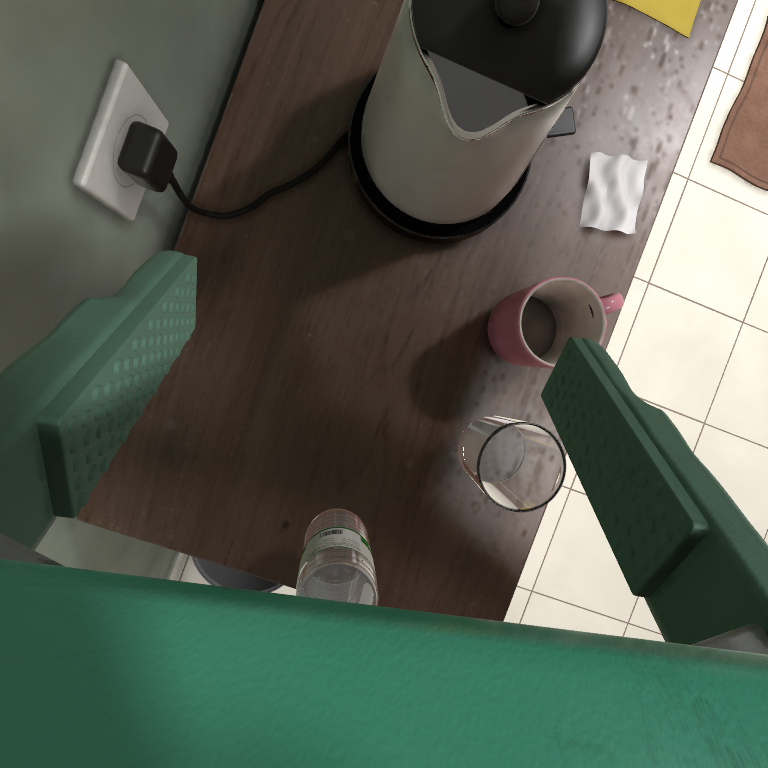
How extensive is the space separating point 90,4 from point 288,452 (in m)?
0.369

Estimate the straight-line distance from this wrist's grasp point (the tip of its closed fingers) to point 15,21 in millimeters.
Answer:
251

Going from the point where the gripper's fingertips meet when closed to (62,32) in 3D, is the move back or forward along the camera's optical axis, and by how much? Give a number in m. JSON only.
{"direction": "forward", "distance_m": 0.124}

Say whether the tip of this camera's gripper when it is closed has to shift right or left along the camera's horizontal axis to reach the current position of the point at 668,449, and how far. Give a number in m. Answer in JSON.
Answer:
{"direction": "right", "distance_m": 0.060}

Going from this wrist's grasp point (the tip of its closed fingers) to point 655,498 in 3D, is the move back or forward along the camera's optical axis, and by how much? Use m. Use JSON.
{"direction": "back", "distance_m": 0.045}

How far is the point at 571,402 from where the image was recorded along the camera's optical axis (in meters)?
0.139

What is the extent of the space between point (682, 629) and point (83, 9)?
38.1cm

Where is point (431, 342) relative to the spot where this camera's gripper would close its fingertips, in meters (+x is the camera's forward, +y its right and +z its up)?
(0.375, 0.049, 0.028)

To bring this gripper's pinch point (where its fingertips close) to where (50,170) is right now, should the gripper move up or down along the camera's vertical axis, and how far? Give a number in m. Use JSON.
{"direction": "up", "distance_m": 0.111}

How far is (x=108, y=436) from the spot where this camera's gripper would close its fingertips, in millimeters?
76

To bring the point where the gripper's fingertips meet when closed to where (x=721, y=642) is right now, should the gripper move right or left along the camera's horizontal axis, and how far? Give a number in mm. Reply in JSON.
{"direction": "right", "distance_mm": 49}

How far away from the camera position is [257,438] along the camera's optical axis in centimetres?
50.9

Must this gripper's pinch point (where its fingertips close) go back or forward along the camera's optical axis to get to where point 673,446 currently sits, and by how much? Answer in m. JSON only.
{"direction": "back", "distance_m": 0.037}

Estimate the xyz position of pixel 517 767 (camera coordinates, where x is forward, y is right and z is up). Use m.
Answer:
(0.039, 0.010, -0.030)

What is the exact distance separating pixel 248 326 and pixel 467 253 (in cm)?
23.3

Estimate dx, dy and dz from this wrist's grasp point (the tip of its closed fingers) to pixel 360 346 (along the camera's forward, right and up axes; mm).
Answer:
(368, -24, 23)

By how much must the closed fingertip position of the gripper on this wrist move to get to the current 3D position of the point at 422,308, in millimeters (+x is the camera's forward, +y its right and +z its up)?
(372, 39, 62)

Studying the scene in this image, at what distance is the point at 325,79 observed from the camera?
19.56 inches

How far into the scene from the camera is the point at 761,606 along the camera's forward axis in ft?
0.256

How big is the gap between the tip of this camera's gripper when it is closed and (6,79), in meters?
0.247
